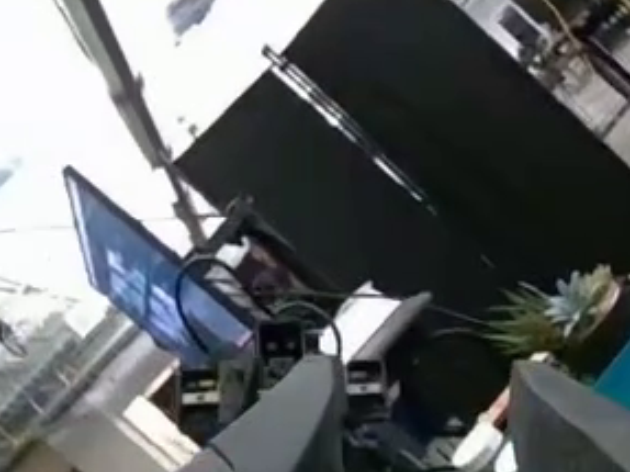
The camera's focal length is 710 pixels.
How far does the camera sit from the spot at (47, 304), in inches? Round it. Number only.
150
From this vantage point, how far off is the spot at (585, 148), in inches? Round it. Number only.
90
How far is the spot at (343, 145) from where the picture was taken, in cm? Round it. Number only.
228
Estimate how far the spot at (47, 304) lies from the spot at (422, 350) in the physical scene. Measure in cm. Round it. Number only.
302
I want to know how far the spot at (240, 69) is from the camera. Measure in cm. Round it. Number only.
382
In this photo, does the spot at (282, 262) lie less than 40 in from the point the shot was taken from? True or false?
false
